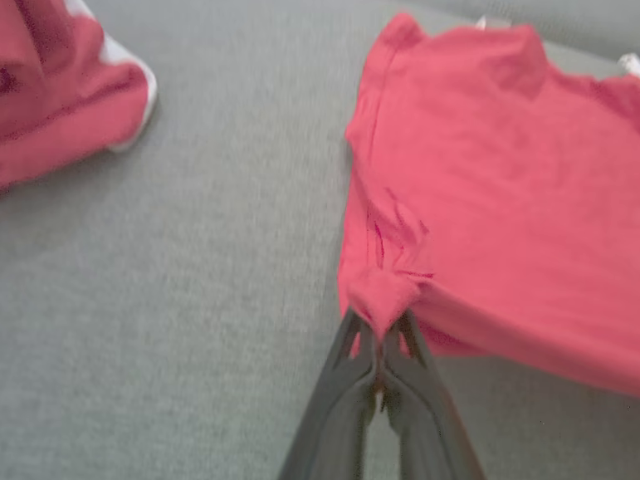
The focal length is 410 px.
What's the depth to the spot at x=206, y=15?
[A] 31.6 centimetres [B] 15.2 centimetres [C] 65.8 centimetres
A
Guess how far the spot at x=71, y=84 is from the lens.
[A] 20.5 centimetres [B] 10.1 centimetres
A
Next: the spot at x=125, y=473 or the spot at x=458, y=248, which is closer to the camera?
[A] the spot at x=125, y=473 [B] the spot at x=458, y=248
A
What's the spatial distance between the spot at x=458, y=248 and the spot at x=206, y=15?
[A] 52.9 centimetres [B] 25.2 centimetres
B
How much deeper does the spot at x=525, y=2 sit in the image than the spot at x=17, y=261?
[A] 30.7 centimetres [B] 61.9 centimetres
A
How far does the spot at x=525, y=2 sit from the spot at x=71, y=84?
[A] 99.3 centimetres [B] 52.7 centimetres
B
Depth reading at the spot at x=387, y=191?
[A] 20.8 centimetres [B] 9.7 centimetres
A
